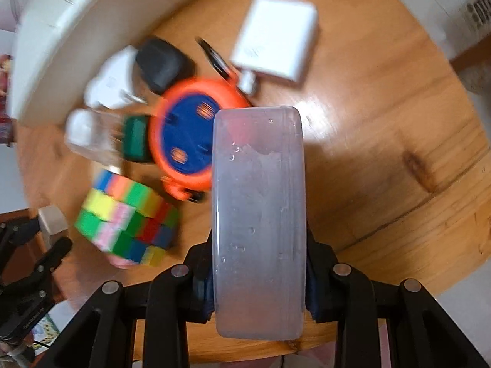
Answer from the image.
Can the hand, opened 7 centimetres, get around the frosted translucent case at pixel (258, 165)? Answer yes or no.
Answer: yes
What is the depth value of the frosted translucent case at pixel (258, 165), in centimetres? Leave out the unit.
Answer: 8.4
